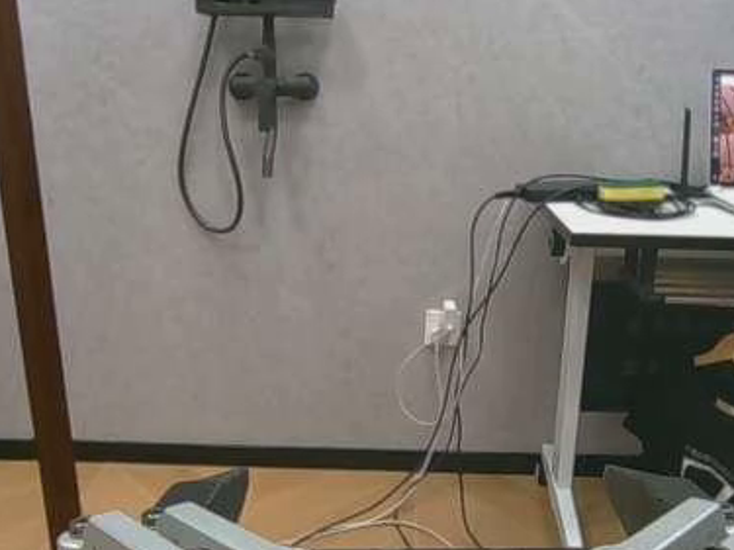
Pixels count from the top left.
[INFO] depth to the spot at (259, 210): 1.80 m
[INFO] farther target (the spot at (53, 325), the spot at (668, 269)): The spot at (668, 269)
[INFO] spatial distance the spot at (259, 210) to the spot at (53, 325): 0.77 m
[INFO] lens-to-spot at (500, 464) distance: 1.93 m
